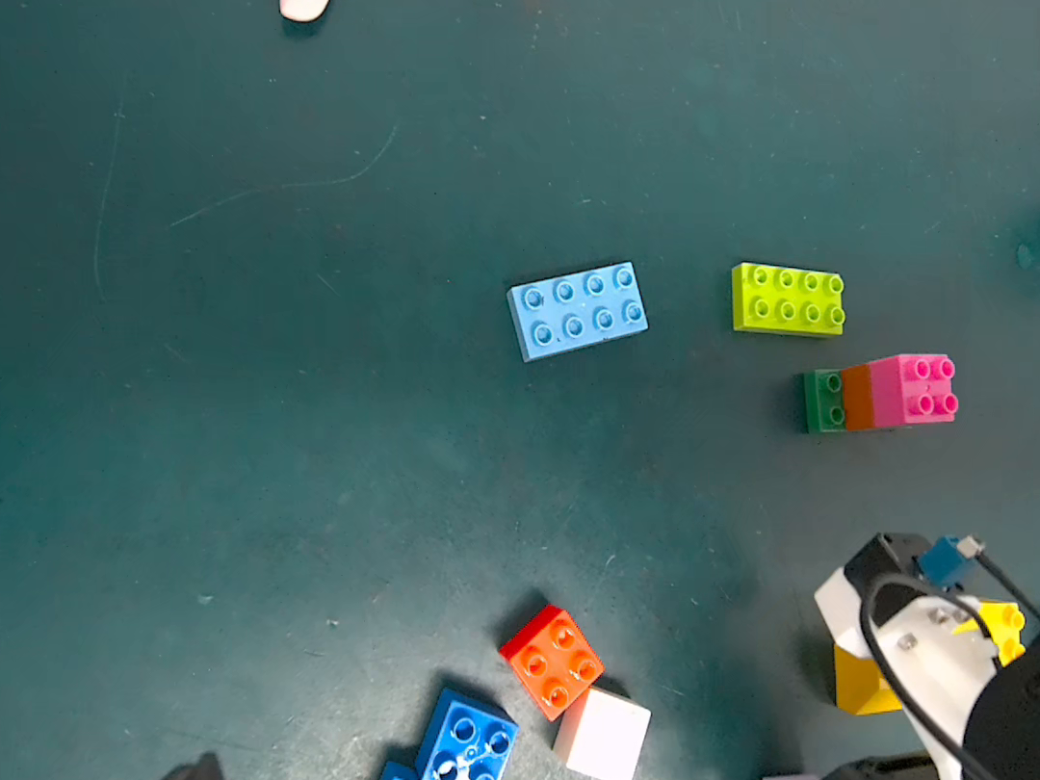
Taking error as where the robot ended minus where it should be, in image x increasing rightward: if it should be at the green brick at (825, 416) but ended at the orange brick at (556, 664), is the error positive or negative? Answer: negative
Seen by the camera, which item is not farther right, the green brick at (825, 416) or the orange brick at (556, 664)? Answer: the orange brick
